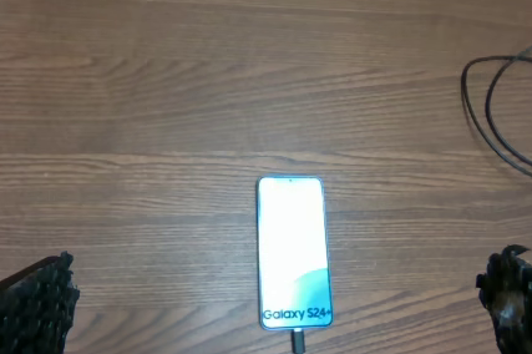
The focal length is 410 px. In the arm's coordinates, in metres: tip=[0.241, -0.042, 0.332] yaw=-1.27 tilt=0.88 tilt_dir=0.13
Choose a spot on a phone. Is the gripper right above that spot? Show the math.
Phone: at (295, 291)
Going straight down, the gripper lands at: (198, 301)
Offset right in the image: about 0.098 m
Offset up in the image: about 0.010 m
Image right, in the arm's axes = (cos(yaw), sin(yaw)) = (cos(-1.27), sin(-1.27)) = (0.296, -0.955)
Image up, in the arm's axes = (-sin(yaw), cos(yaw)) = (0.955, 0.296)
Move = offset right * image right + offset up * image up = 0.098 * (0.296, -0.955) + 0.010 * (0.955, 0.296) = (0.039, -0.091) m
New position = tip + move = (0.241, -0.042) + (0.039, -0.091) = (0.280, -0.133) m
Length of the move = sqrt(0.039^2 + (-0.091)^2) = 0.099 m
Lined up (within 0.02 m)? 0.099 >= 0.02, so no
